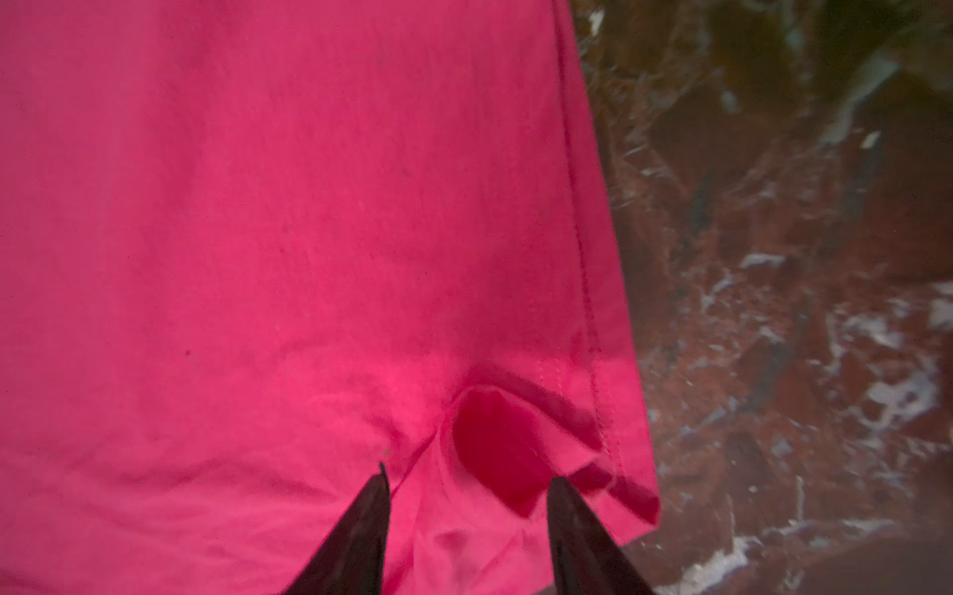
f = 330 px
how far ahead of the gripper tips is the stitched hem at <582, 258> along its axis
Around 5.6 cm to go.
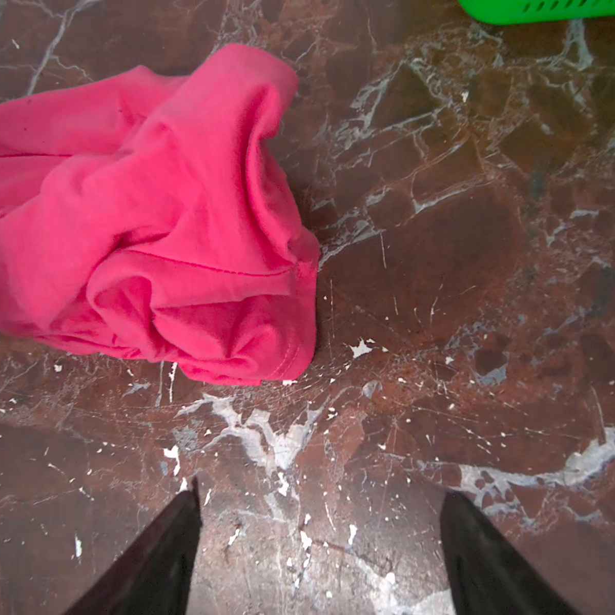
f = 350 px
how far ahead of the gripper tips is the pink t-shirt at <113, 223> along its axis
Around 9.2 cm to go.
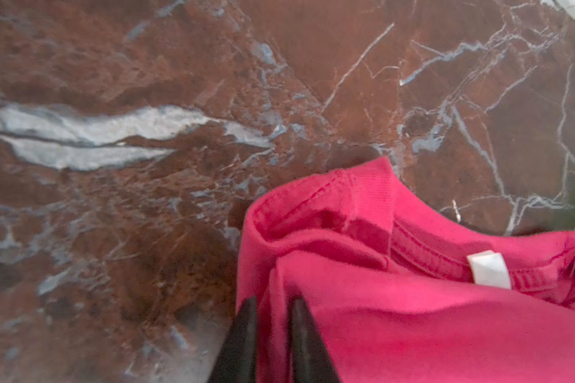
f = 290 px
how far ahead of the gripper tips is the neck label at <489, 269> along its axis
Around 4.1 cm to go.
